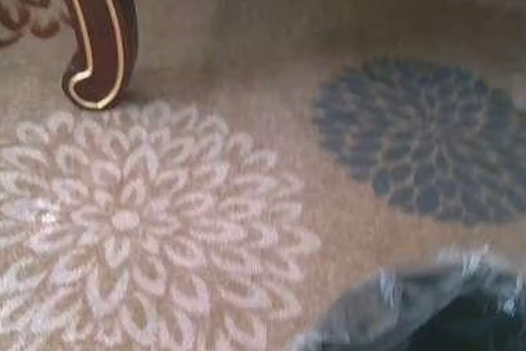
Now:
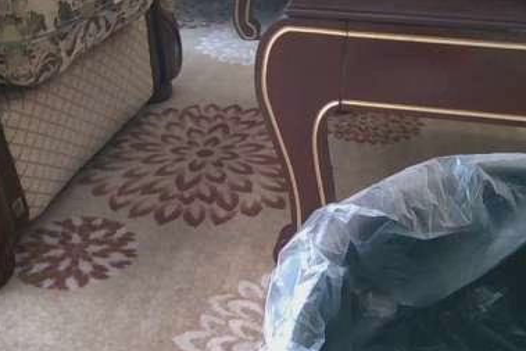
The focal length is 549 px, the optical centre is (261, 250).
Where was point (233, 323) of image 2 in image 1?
[5, 177]
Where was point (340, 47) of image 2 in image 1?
out of view
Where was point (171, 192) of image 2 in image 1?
out of view
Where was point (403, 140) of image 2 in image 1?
out of view
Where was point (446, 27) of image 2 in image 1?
out of view
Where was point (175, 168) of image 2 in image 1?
out of view
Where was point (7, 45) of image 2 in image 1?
out of view
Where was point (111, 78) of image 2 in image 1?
out of view
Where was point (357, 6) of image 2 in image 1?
out of view
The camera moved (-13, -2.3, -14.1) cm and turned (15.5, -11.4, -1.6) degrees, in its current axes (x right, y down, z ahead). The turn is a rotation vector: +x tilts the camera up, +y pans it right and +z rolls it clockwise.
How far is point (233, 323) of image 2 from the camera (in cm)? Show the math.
In image 1: (5, 177)
Lens distortion: small
Corrected for the turn = (5, 177) rotated by (-15.5, 11.4, 1.6) degrees = (129, 322)
Shift in x = 129 - 233 = -104 px
Pixels from centre = 129 - 261 = -132 px
Depth = (focal length × move right - pixels from centre × move ahead) / shift = (549 × (-13) - (-132) × (-14.1)) / (-104) = (-7137 - 1861.2) / (-104) = -8998.2 / (-104) = 86.5 cm
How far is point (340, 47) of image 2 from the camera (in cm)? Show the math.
In image 1: out of view, so can't triangulate
Depth by eye ≈ 69.9 cm
